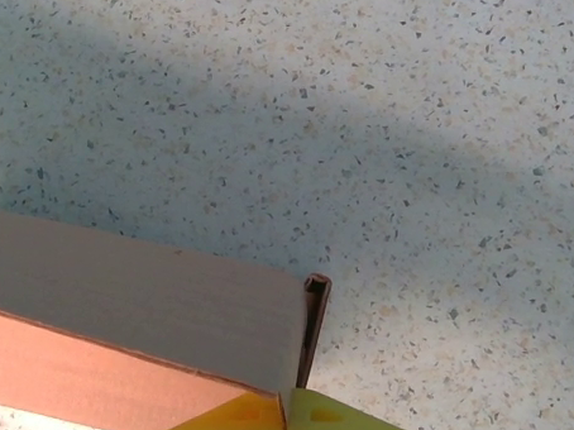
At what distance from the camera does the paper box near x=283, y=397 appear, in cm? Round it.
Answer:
About 8 cm.
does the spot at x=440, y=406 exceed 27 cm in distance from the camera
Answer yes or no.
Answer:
No.
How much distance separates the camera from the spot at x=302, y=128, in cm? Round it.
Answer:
About 22 cm.
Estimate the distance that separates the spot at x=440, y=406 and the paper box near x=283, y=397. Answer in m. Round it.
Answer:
About 0.14 m.
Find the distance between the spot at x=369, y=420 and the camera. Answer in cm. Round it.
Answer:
About 8 cm.
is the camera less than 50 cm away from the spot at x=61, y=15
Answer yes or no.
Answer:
Yes.
